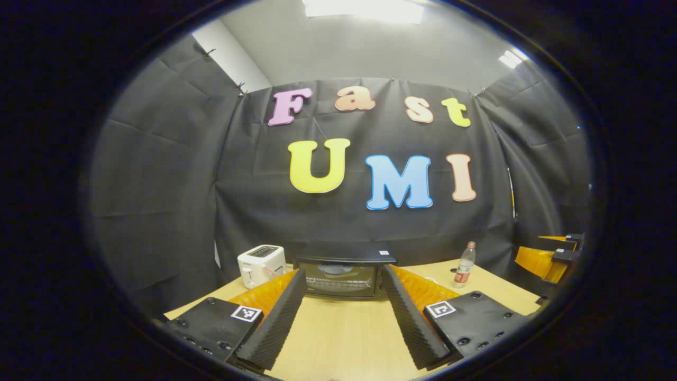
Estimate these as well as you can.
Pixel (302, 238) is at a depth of 86.8 centimeters.
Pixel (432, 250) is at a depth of 77.9 centimeters.
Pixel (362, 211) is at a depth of 85.9 centimeters.
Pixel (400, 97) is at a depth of 95.5 centimeters.
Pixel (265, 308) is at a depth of 7.5 centimeters.
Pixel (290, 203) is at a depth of 89.2 centimeters.
